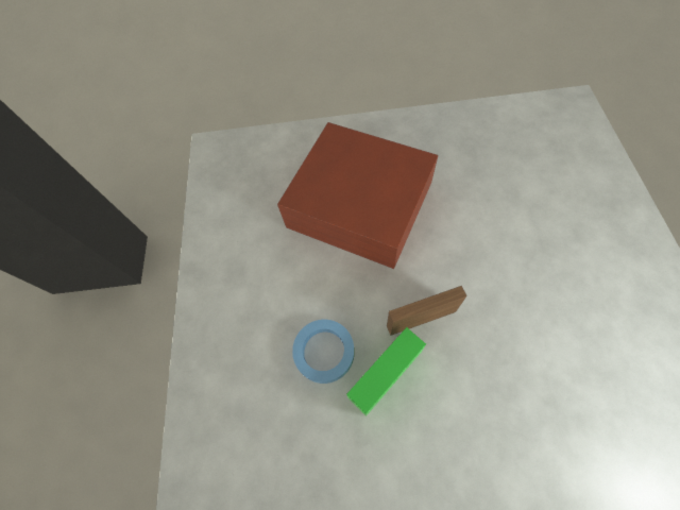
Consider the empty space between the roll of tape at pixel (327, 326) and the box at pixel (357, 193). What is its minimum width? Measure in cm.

15.2

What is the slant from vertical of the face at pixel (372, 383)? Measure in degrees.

90

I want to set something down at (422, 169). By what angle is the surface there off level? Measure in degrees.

0

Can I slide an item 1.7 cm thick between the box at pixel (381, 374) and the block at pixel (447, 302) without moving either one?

no

